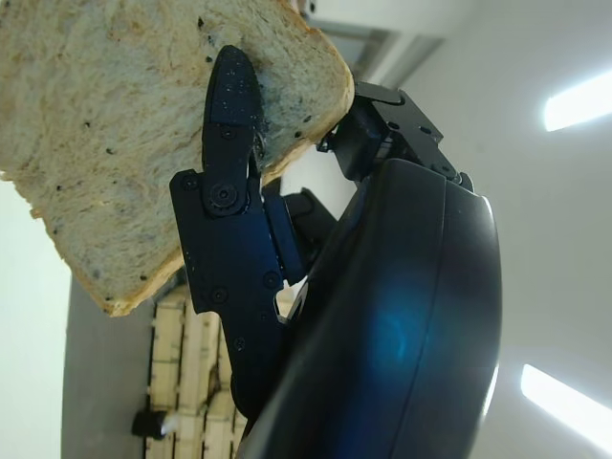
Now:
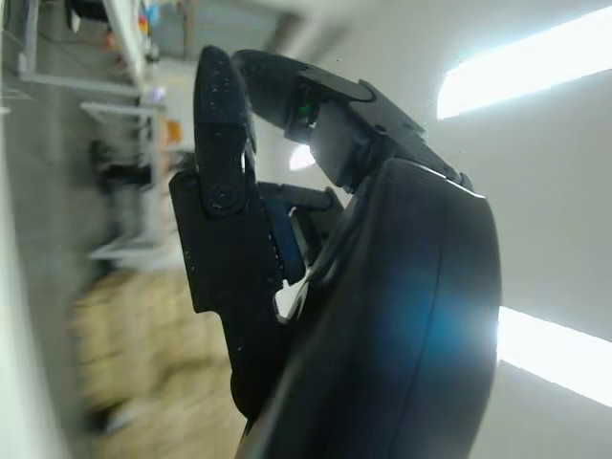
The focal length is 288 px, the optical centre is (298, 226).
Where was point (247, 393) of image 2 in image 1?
on the gripper
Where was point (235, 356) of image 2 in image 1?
on the gripper
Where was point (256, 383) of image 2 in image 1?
on the gripper
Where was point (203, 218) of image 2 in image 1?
on the gripper
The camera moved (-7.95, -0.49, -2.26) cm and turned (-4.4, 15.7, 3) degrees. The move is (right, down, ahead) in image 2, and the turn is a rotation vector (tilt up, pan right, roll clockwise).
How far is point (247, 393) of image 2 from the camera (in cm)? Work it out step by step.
Same point in image 1: it moves with the camera, so can't triangulate
Depth by eye ~ 6.8 cm
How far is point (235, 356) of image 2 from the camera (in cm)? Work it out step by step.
Same point in image 1: it moves with the camera, so can't triangulate
Depth by eye ~ 6.9 cm
